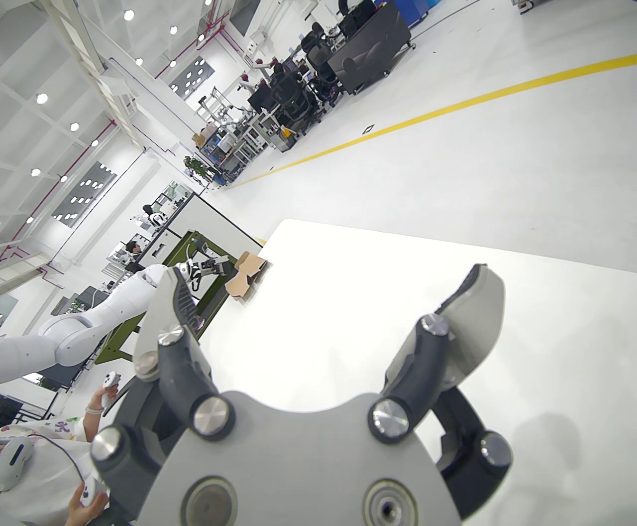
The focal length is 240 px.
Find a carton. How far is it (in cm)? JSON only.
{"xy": [246, 274], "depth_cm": 74.2}
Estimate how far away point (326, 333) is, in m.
0.424
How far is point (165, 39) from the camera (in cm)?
539.1
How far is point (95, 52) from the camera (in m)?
3.773
